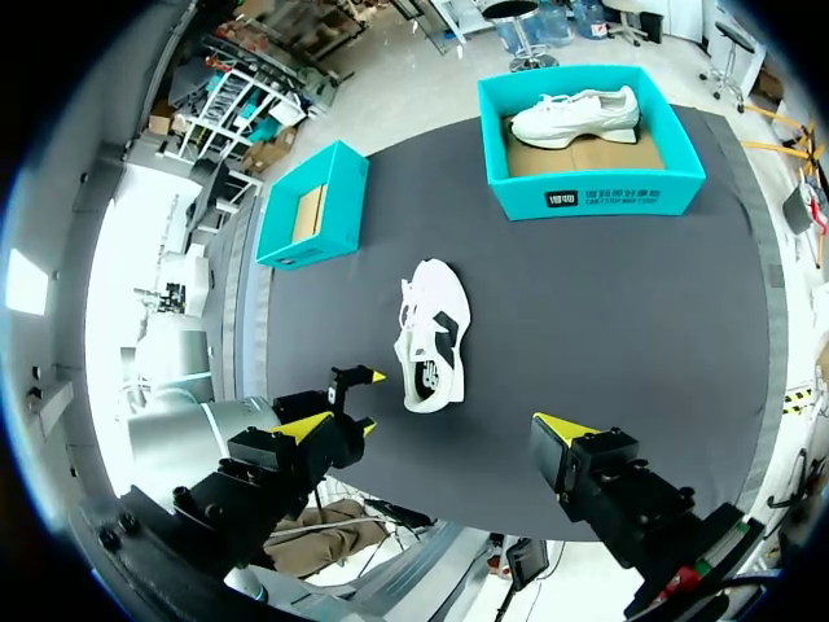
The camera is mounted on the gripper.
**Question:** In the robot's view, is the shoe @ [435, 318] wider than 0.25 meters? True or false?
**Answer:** False

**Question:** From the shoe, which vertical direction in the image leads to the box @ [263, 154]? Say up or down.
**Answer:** up

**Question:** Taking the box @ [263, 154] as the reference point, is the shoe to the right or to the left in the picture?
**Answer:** right

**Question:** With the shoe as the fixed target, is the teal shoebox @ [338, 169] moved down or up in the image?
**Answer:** down

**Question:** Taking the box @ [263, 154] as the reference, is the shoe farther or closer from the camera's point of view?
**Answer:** closer

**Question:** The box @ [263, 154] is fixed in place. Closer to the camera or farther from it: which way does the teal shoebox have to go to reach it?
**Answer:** farther

